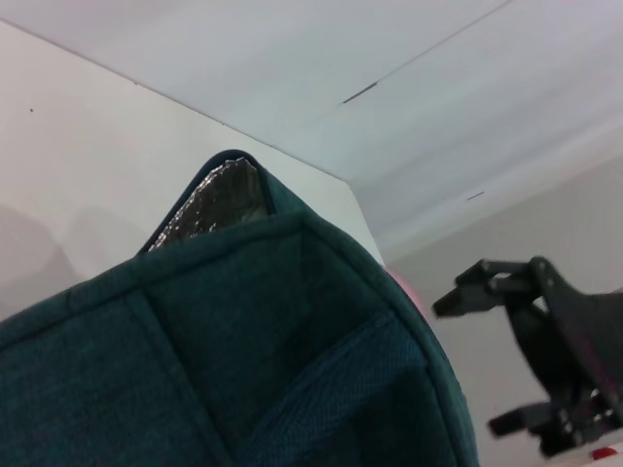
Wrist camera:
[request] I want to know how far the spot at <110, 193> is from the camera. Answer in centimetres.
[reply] 41.1cm
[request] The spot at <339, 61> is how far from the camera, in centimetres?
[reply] 59.0cm
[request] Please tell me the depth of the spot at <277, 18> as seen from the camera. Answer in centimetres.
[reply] 49.3cm
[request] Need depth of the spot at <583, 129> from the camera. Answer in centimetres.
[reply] 117.0cm
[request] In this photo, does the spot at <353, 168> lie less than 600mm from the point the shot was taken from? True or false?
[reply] false
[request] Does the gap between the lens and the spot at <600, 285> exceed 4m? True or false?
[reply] false
